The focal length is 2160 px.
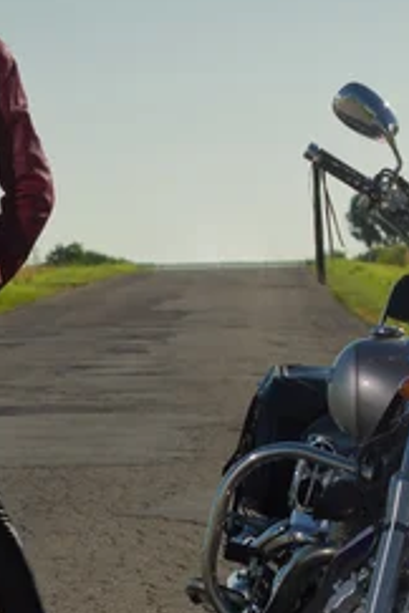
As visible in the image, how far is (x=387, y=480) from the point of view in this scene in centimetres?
500

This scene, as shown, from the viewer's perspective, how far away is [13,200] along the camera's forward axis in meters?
5.29

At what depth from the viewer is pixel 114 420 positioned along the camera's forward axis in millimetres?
15403

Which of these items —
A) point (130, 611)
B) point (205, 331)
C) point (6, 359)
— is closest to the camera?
point (130, 611)

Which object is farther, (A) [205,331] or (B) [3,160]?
(A) [205,331]

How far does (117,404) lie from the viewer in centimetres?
1680

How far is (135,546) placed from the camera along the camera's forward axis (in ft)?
30.1

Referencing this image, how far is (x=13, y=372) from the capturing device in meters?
21.1

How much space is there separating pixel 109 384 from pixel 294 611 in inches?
542

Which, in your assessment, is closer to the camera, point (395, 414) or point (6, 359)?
point (395, 414)

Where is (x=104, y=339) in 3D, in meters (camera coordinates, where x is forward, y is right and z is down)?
(27.83, -1.29, 0.42)

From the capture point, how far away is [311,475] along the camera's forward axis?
18.3 ft

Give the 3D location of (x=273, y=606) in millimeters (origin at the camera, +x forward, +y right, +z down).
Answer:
(5363, 174, 749)

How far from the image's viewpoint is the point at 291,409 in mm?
5715

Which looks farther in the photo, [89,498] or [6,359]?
[6,359]

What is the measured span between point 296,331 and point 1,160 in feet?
75.2

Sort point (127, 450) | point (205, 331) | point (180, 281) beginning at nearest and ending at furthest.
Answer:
point (127, 450) < point (205, 331) < point (180, 281)

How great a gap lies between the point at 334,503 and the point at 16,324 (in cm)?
2868

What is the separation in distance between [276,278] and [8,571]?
5362 centimetres

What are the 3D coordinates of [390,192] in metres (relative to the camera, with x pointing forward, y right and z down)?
(5.22, 0.44, -0.27)

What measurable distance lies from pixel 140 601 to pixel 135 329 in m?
22.9

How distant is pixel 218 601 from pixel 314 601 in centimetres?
53

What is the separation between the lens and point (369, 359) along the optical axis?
527cm
